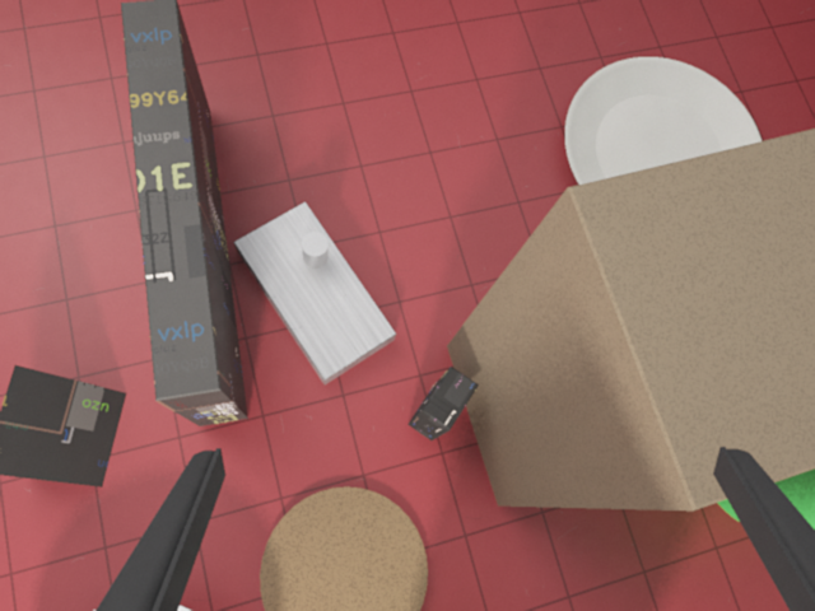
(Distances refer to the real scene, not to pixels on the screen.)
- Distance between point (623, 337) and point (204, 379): 17.7 centimeters
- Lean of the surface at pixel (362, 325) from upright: 90 deg
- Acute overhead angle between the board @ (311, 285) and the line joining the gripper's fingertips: 56 deg
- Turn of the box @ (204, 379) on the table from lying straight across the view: 80 deg
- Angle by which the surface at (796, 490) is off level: 87 deg
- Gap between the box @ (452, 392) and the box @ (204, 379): 9.1 centimeters
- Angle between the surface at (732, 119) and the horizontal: 22 deg
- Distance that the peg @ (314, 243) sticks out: 2.1 centimeters
